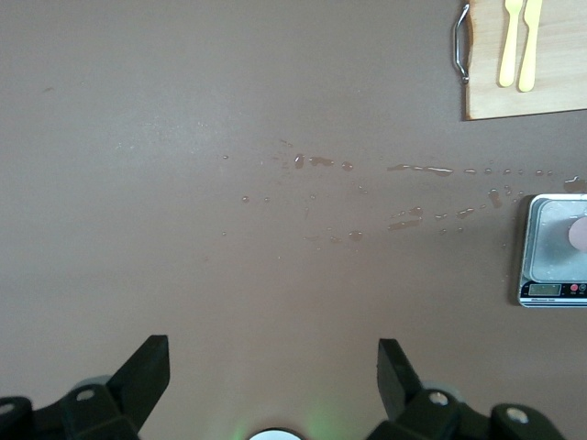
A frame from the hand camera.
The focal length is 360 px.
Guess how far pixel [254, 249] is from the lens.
64.3cm.
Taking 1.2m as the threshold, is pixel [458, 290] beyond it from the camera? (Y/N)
N.
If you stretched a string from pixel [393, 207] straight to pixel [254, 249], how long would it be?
25.6cm.
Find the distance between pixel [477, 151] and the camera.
59.7cm.
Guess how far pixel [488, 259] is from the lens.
63.5cm.
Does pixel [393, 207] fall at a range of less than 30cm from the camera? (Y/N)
N.
